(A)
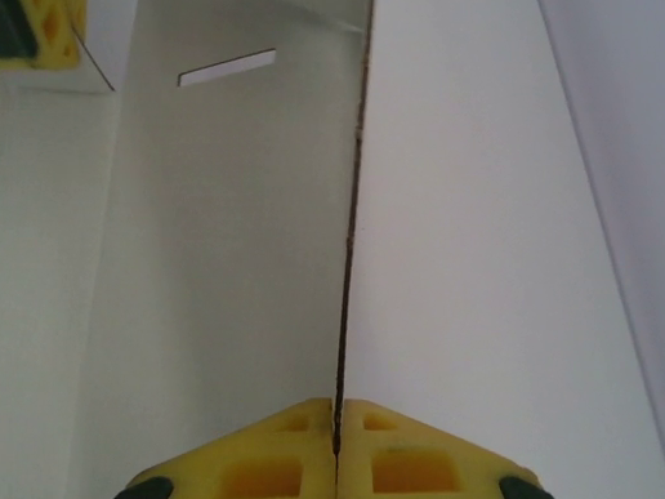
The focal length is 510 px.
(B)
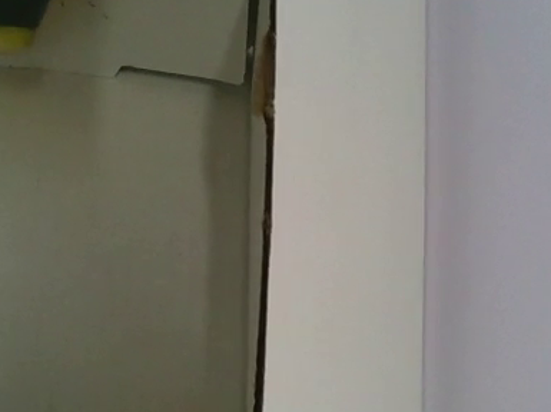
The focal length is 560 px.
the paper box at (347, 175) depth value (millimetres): 397
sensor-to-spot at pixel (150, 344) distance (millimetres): 118
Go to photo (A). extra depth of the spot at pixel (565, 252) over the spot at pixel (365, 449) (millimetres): 383
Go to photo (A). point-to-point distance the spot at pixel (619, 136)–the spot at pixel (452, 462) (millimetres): 575
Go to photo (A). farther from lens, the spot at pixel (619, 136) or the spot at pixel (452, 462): spot at pixel (619, 136)
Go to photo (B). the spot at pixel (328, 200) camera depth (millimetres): 376
